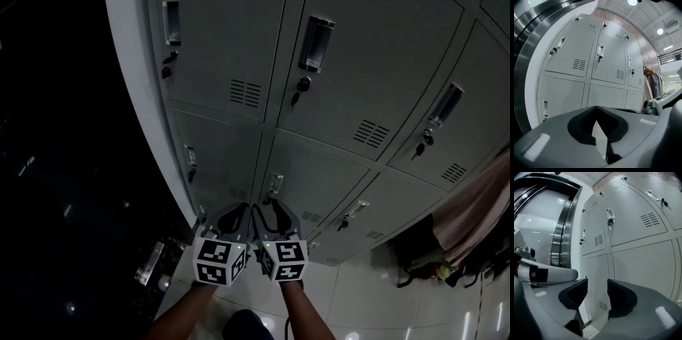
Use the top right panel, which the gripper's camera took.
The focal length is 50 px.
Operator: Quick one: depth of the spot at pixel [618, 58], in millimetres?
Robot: About 349mm.
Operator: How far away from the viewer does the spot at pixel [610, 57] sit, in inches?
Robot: It's about 12.9in away.
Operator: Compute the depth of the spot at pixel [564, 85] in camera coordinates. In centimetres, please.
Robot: Maybe 23.4cm.
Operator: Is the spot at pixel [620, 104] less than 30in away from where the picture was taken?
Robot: yes
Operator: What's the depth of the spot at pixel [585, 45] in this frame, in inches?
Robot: About 10.9in from the camera.
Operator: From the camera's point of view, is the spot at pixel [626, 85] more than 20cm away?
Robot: yes
